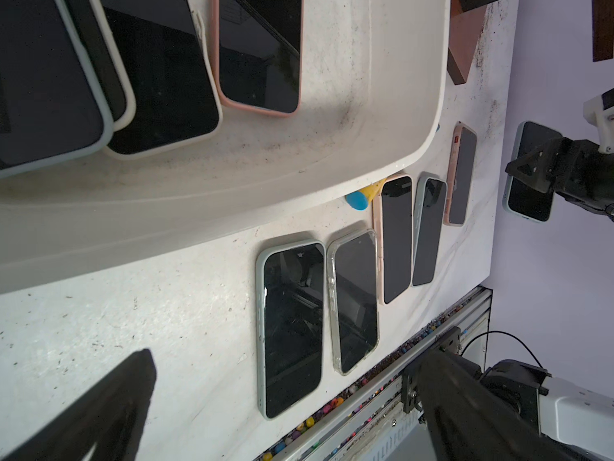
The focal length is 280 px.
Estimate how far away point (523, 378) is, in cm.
37.8
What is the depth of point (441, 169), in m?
0.441
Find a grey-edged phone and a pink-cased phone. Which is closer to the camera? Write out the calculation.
Grey-edged phone: at (432, 189), depth ~ 40.5 cm
Pink-cased phone: at (227, 100), depth ~ 19.2 cm
Comparison: 19.2 < 40.5
Closer: pink-cased phone
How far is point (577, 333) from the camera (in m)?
0.578
